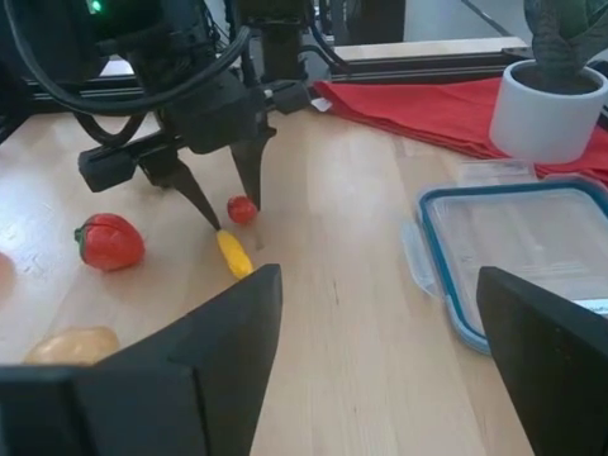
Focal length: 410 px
the blue-rimmed lid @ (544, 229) forward offset from fingertips along the approach axis: 228 mm
end effector lateral offset to the blue-rimmed lid: 163 mm to the right
